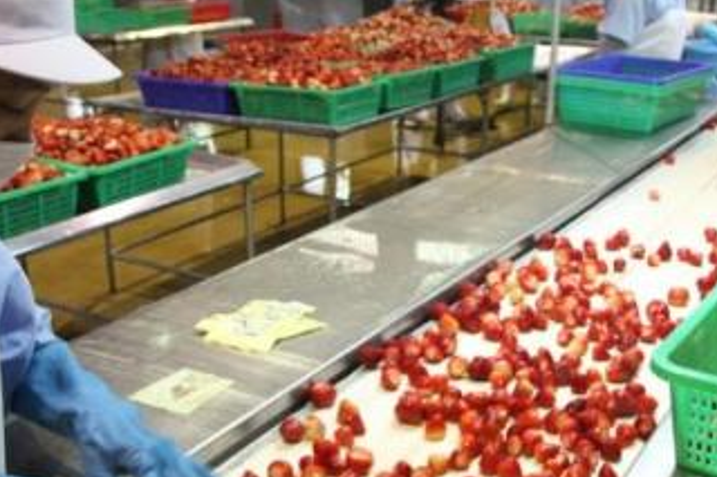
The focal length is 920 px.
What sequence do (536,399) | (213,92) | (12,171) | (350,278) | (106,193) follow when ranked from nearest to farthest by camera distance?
(12,171), (536,399), (350,278), (106,193), (213,92)

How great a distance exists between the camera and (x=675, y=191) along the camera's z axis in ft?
12.7

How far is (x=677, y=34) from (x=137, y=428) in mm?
5126

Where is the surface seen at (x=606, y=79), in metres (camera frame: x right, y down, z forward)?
(1.32, -0.84, 4.89)

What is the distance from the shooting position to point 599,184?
378 cm

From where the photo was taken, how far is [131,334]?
7.54ft

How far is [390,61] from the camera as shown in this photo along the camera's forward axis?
561 centimetres

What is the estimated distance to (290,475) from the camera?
5.61 ft

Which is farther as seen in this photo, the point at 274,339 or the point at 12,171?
the point at 274,339

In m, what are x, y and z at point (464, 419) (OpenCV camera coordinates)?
(0.22, 0.38, 1.88)

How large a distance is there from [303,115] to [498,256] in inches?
81.6

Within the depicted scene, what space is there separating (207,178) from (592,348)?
242 cm

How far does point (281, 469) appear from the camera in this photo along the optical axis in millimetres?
1714

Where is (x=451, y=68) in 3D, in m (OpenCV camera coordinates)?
(0.58, -1.05, 5.75)

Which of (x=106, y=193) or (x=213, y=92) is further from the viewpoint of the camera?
(x=213, y=92)

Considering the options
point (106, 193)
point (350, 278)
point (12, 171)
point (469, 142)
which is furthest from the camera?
point (469, 142)

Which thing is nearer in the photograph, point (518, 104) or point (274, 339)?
point (274, 339)

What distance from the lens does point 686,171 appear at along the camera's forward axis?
424cm

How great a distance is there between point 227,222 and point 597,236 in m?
3.66

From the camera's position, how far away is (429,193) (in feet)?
12.1

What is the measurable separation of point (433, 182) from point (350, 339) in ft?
5.59

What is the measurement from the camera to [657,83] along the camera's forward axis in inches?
186

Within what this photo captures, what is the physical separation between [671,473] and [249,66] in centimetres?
400
